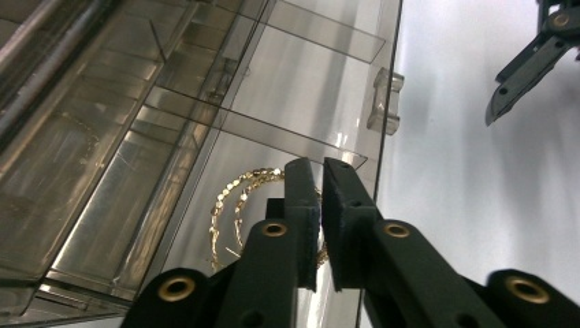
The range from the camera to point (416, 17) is 23.2 cm.
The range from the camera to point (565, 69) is 23.1 cm.
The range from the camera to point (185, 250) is 14.4 cm.
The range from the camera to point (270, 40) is 20.4 cm.
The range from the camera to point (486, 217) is 17.2 cm.
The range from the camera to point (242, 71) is 19.0 cm.
